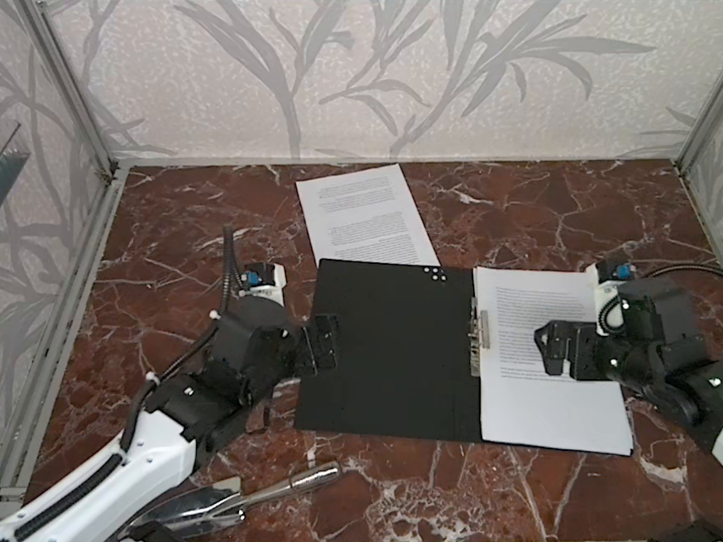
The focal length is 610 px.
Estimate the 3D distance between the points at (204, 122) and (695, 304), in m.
0.949
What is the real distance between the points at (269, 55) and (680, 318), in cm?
78.9
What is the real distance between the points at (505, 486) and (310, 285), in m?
0.442
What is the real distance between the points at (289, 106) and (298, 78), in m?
0.075
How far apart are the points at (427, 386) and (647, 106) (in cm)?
70.6
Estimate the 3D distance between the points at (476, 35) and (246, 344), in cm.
71.2
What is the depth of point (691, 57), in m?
1.105
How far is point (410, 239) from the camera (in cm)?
111.8
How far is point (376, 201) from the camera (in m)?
1.180
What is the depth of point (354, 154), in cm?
126.6
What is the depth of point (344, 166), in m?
1.232
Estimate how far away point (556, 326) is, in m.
0.731
